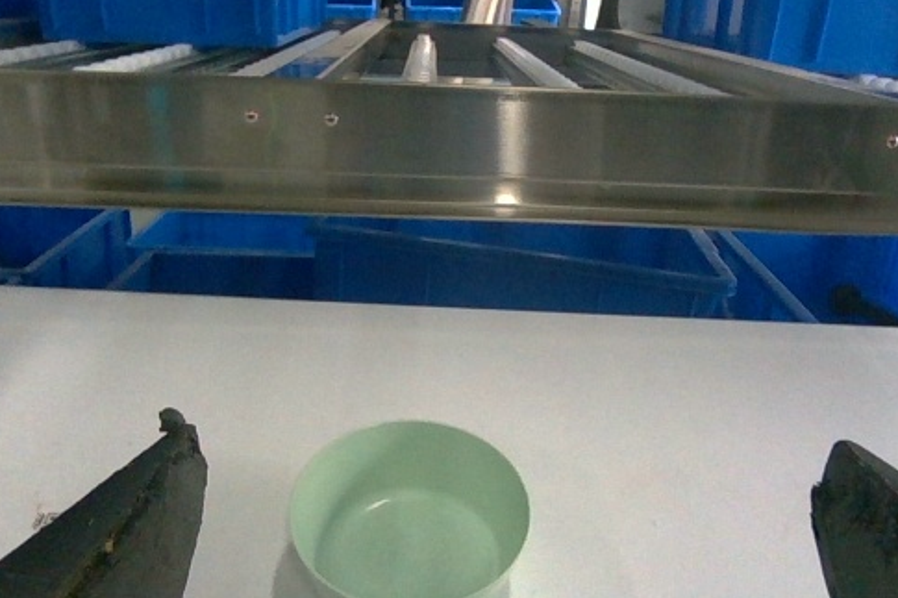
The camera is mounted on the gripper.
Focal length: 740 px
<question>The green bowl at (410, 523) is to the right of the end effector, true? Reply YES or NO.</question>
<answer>NO</answer>
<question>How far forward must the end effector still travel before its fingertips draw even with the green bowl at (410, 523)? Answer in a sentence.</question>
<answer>That'd be 212mm.</answer>
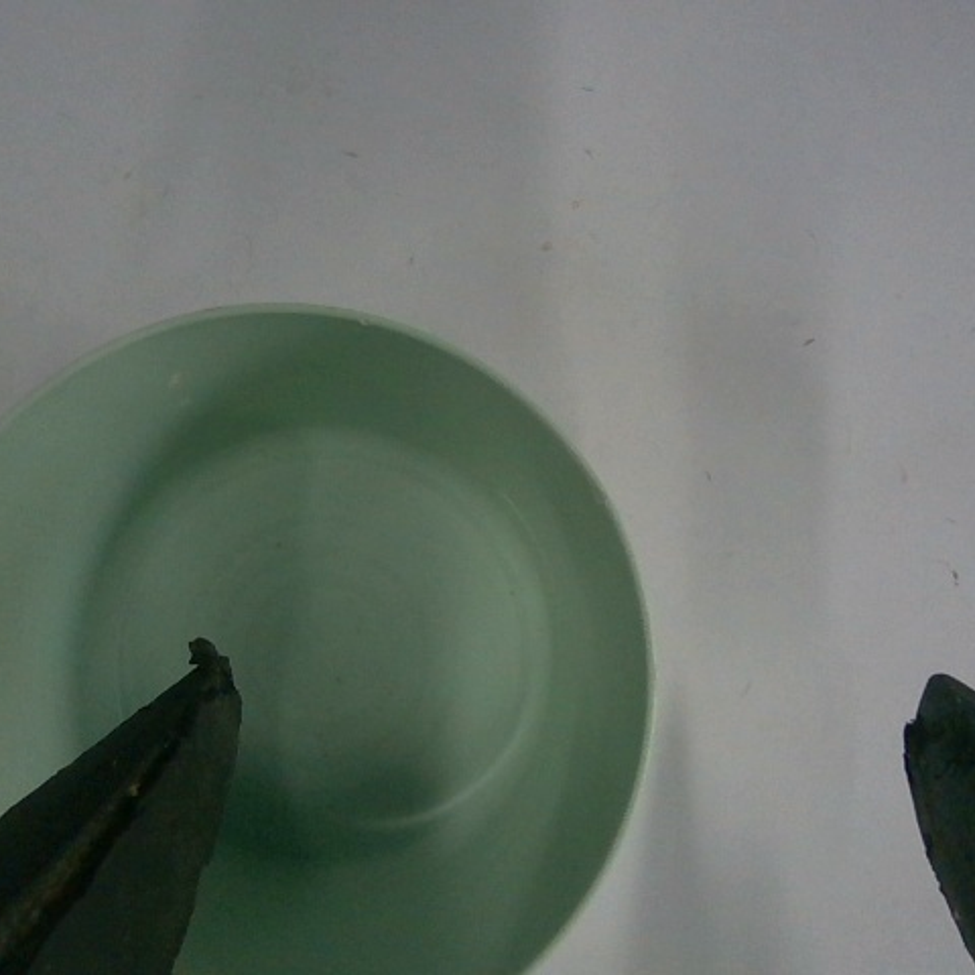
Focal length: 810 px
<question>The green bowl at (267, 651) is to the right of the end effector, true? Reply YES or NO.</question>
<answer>NO</answer>
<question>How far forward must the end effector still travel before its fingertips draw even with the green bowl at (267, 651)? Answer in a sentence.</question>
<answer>That'd be 50mm.</answer>
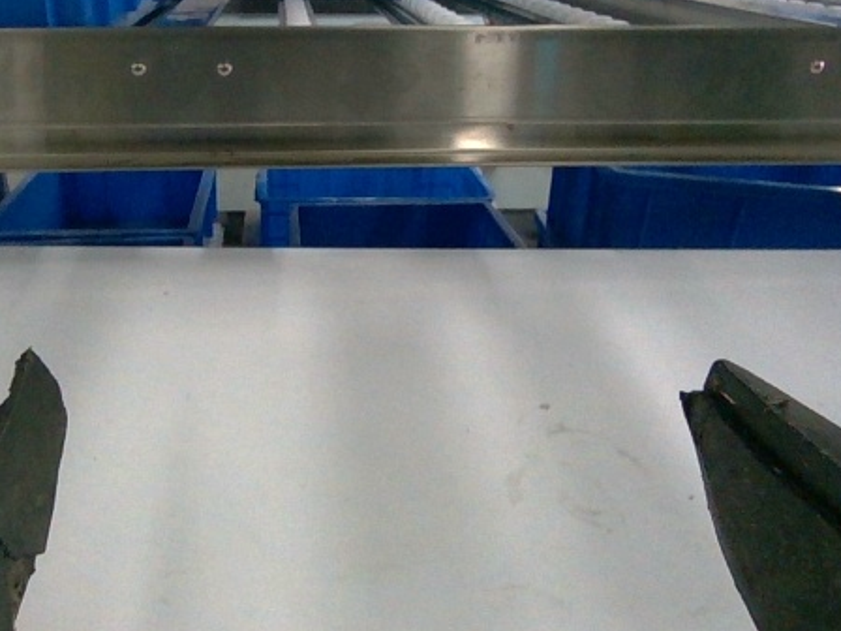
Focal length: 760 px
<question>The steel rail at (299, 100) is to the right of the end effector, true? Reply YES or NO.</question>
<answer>NO</answer>
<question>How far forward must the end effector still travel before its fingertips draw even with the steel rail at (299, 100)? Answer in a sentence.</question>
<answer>That'd be 424mm.</answer>
